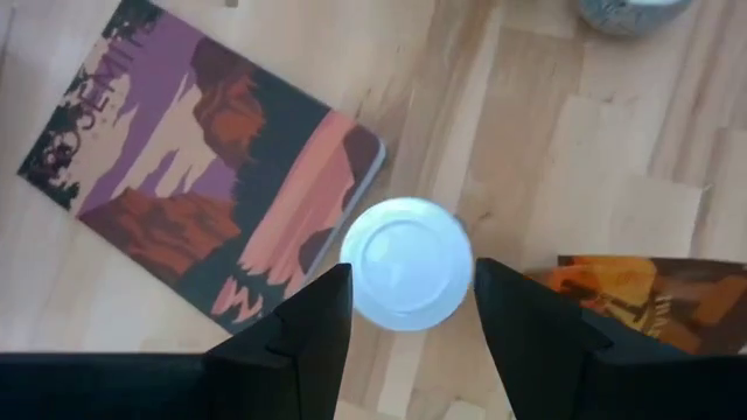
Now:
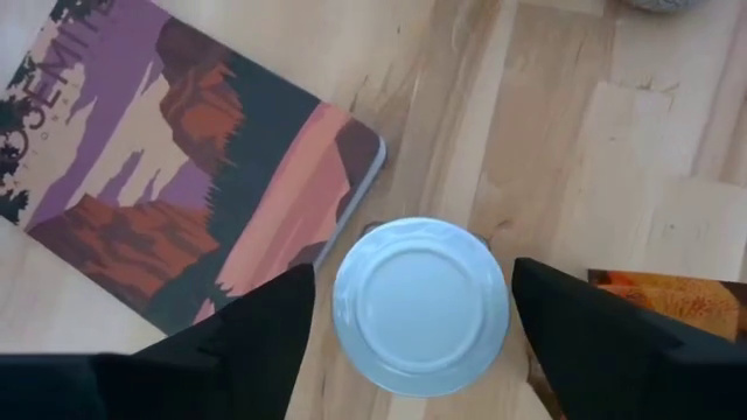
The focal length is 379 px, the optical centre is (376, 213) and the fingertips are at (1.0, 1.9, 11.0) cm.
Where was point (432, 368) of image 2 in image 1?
[415, 308]
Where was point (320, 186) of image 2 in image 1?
[328, 181]
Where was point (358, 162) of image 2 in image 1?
[362, 161]
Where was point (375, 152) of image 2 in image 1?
[376, 152]
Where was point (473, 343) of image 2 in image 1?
[442, 293]
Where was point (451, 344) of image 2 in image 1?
[429, 292]
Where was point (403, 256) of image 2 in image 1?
[392, 226]
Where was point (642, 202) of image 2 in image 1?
[604, 197]
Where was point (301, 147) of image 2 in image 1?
[313, 148]
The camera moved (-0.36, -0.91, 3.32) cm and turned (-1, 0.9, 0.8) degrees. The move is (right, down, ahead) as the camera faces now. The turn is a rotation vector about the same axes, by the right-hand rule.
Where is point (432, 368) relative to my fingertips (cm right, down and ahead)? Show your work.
Match in image 1: (415, 308)
Lens distortion: small
Without the rotation = (415, 308) rotated by (1, -0.9, -0.8) degrees = (410, 300)
Parallax in y = 300 − 368 = -68 px
Pixels from centre = 300 − 213 = 87 px
Depth = (focal length × move down − pixels from centre × move ahead) / parallax = (379 × (-0.91) − 87 × 3.32) / (-68) = (-344.89 − 288.84) / (-68) = -633.73 / (-68) = 9.3 cm
Right of the camera = (x − centre x) × depth / focal length = (432 − 376) × 9.3 / 379 = 1.4 cm
Down from the camera = (y − centre y) × depth / focal length = (368 − 213) × 9.3 / 379 = 3.8 cm
From the fingertips = (right, down, depth) − fingertips = (1.4, 3.8, 9.3) − (1.0, 1.9, 11.0) = (0.4, 1.9, -1.7) cm
Between the fingers? maybe
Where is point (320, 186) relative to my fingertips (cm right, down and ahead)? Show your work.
Match in image 1: (328, 181)
Lens distortion: small
Without the rotation = (328, 181) rotated by (1, -0.9, -0.8) degrees = (321, 175)
Parallax in y = 175 − 186 = -11 px
Pixels from centre = 175 − 213 = -38 px
Depth = (focal length × move down − pixels from centre × move ahead) / parallax = (379 × (-0.91) − (-38) × 3.32) / (-11) = (-344.89 − (-126.16)) / (-11) = -218.73 / (-11) = 19.9 cm
Right of the camera = (x − centre x) × depth / focal length = (320 − 376) × 19.9 / 379 = -2.9 cm
Down from the camera = (y − centre y) × depth / focal length = (186 − 213) × 19.9 / 379 = -1.4 cm
From the fingertips = (right, down, depth) − fingertips = (-2.9, -1.4, 19.9) − (1.0, 1.9, 11.0) = (-3.9, -3.3, 8.9) cm
Between the fingers? no
